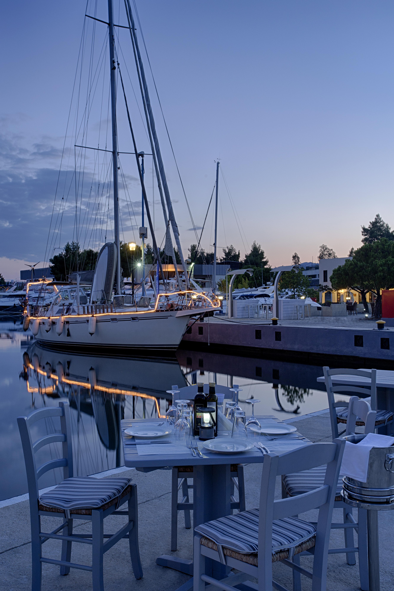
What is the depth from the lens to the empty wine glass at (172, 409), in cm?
288.1
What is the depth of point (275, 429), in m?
2.723
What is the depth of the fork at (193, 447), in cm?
243.2
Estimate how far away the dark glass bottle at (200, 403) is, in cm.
261.3
